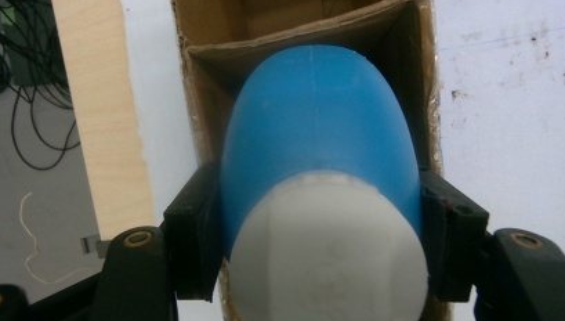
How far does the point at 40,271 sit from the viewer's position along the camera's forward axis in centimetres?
121.5

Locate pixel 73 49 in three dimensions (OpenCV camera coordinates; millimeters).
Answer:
(-229, -122, 327)

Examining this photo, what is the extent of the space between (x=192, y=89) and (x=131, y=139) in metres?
0.24

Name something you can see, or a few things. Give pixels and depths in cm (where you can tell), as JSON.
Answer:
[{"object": "open cardboard box", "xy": [202, 42]}, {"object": "white cap", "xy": [330, 258], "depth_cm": 5.4}, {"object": "blue bottle", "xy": [321, 133], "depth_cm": 7.1}]

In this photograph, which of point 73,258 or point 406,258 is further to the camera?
point 73,258

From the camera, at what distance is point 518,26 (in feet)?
0.83

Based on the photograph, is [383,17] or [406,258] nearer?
[406,258]

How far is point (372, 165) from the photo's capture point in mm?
71

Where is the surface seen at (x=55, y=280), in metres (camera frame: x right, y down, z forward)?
(-0.922, 0.487, 1.208)

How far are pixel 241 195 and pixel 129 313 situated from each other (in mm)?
35

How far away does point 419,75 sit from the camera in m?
0.12

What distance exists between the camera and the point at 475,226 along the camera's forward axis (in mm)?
70

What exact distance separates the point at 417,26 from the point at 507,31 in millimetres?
209

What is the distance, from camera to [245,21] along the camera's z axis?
10.44 inches

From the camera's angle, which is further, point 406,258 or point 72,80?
point 72,80

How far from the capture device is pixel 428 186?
0.275 ft

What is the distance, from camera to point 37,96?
110.5cm

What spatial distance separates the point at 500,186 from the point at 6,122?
1.54 metres
